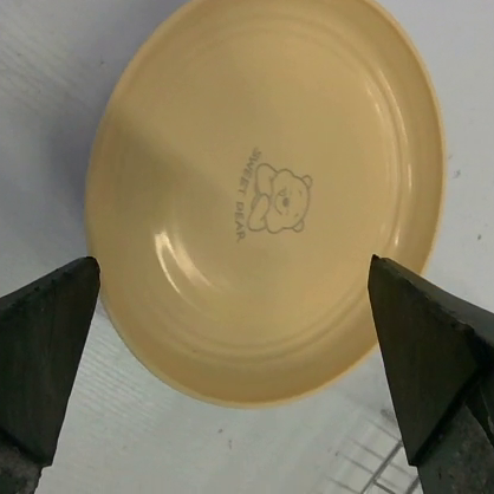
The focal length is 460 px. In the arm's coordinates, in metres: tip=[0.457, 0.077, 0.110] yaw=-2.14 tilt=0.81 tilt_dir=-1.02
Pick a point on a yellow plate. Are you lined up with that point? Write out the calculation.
Yellow plate: at (268, 148)
Where the gripper would land if lowered vertically: (174, 250)
Gap right in the image ≈ 0.046 m
Gap up in the image ≈ 0.046 m
Image right, in the arm's axes = (cos(yaw), sin(yaw)) = (cos(-2.14), sin(-2.14)) = (-0.539, -0.842)
Image up, in the arm's axes = (-sin(yaw), cos(yaw)) = (0.842, -0.539)
Move = gap right × image right + gap up × image up = 0.046 × (-0.539, -0.842) + 0.046 × (0.842, -0.539) = (0.014, -0.064) m
New position = tip + move = (0.457, 0.077) + (0.014, -0.064) = (0.471, 0.013) m
Length of the move = √(0.014² + (-0.064)²) = 0.066 m
Lined up (within 0.02 m)? 0.066 ≥ 0.02, so no
